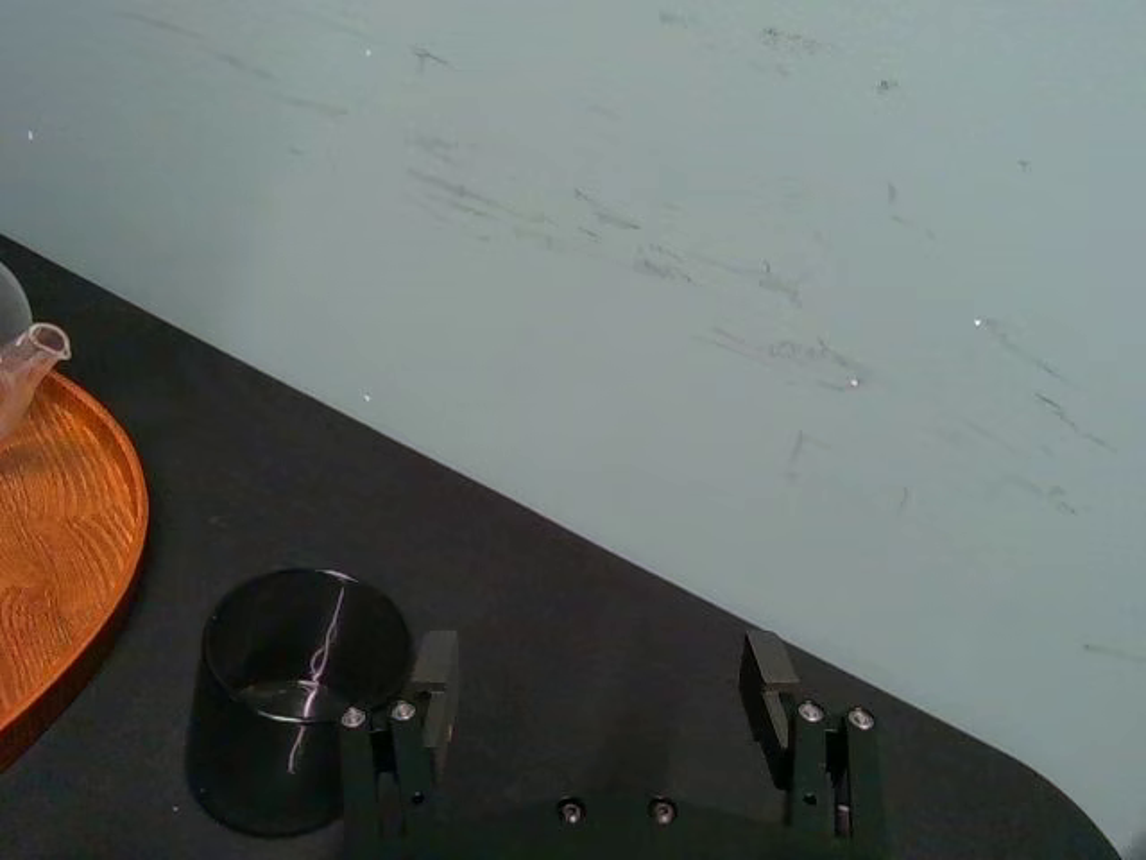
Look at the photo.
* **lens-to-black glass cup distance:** 11 in
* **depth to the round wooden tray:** 12 in
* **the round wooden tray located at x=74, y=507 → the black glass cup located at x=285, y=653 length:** 5 in
